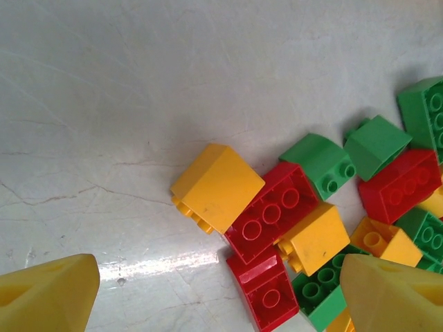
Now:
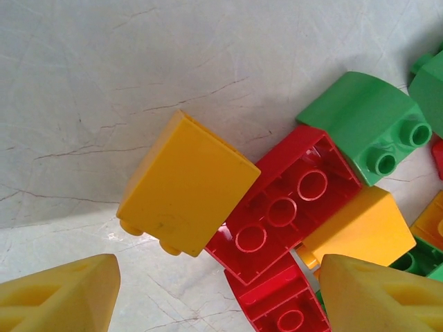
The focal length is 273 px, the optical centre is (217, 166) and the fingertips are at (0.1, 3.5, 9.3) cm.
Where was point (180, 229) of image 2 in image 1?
[216, 214]
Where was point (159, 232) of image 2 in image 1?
[204, 214]
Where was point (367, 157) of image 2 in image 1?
[322, 182]
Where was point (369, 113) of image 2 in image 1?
[323, 157]
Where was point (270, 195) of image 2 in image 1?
[264, 202]
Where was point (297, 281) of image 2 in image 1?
[276, 266]
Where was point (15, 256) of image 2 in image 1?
[80, 235]
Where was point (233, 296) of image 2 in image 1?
[228, 285]
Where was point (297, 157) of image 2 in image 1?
[283, 178]
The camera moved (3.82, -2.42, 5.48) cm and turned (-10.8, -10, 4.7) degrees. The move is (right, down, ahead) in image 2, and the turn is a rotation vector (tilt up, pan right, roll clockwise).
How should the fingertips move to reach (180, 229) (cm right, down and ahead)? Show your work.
In image 1: (216, 214)
Lens distortion: small
With the camera's turn undone = (216, 214) rotated by (10.8, 10, -4.7) degrees = (266, 160)
Shift in x = 266 - 180 = 86 px
Pixels from centre = 266 - 217 = 49 px
Depth = (focal length · move right - pixels from centre · move ahead) / shift = (273 · 3.82 - 49 · 5.48) / 86 = (1042.86 - 268.52) / 86 = 774.34 / 86 = 9.0 cm
Right of the camera = (x - centre x) · depth / focal length = (180 - 217) · 9.0 / 273 = -1.2 cm
Down from the camera = (y - centre y) · depth / focal length = (229 - 166) · 9.0 / 273 = 2.1 cm
Offset = (right, down, depth) - fingertips = (-1.2, 2.1, 9.0) - (0.1, 3.5, 9.3) = (-1.3, -1.4, -0.3) cm
Between the fingers? maybe
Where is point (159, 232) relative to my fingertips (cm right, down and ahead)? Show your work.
In image 1: (204, 214)
Lens distortion: small
With the camera's turn undone = (204, 214) rotated by (10.8, 10, -4.7) degrees = (254, 161)
Shift in x = 254 - 159 = 95 px
Pixels from centre = 254 - 217 = 37 px
Depth = (focal length · move right - pixels from centre · move ahead) / shift = (273 · 3.82 - 37 · 5.48) / 95 = (1042.86 - 202.76) / 95 = 840.1 / 95 = 8.8 cm
Right of the camera = (x - centre x) · depth / focal length = (159 - 217) · 8.8 / 273 = -1.9 cm
Down from the camera = (y - centre y) · depth / focal length = (232 - 166) · 8.8 / 273 = 2.1 cm
Offset = (right, down, depth) - fingertips = (-1.9, 2.1, 8.8) - (0.1, 3.5, 9.3) = (-2.0, -1.4, -0.5) cm
Between the fingers? maybe
